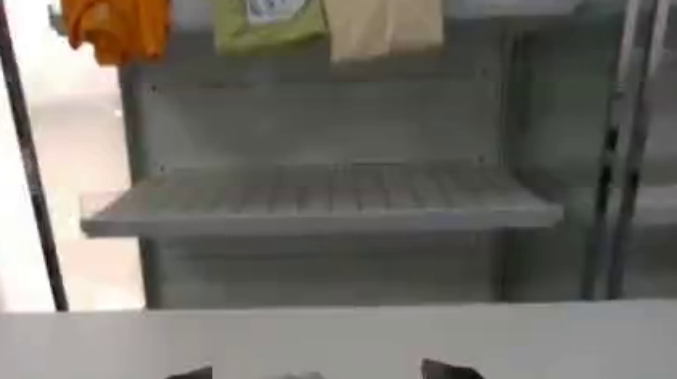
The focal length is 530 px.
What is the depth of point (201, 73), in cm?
127.8
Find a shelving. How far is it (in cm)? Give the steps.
Position in the image: (386, 196)
Edges: (82, 205), (533, 194)
Apparent span = √((533 − 82)² + (205 − 194)²) = 451 px
Real span ≈ 93.1 cm
Depth = focal length × real span ÷ apparent span = 530 × 93.1 ÷ 451 = 109.4 cm
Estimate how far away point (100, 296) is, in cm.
174.3
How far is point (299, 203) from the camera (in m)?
1.057
